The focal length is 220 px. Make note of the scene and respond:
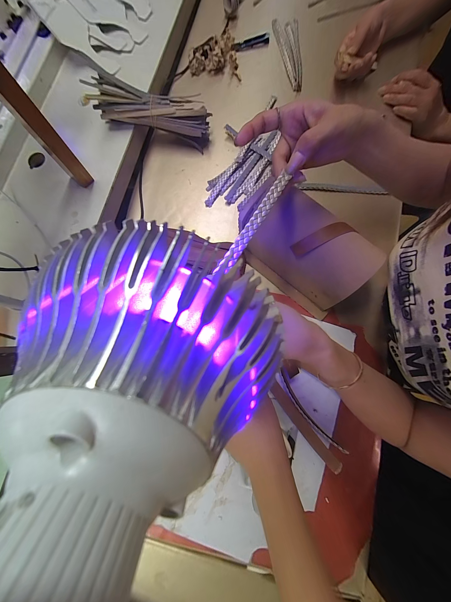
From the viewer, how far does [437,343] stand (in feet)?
0.694

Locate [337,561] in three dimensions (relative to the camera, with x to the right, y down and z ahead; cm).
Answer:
(16.6, 38.9, 32.1)

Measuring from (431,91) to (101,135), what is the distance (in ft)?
2.181

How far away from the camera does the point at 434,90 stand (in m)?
0.423

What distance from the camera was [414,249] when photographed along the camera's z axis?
0.807ft

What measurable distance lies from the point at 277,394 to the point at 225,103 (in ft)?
1.955

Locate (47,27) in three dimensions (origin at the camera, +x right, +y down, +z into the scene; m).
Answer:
(-0.346, -0.532, 0.418)

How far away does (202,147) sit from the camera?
1.482 feet

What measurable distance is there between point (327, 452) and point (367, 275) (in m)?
0.275

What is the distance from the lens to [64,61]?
0.442 metres

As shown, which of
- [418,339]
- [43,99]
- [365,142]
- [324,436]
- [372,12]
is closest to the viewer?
[418,339]

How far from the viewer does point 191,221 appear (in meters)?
0.429

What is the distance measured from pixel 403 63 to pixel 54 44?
29.42 inches

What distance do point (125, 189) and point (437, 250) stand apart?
506 mm

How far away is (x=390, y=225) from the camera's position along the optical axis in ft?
1.323

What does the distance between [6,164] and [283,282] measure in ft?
1.890

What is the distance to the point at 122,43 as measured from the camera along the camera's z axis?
0.469 m

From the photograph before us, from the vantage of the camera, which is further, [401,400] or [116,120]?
[116,120]

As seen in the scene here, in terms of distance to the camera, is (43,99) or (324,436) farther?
(43,99)

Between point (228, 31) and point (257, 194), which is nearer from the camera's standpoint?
point (257, 194)

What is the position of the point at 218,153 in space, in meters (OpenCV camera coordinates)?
(-0.016, -0.311, 0.455)

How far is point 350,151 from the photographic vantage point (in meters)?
0.265

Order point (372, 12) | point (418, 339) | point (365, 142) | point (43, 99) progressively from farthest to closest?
point (43, 99) > point (372, 12) > point (365, 142) > point (418, 339)
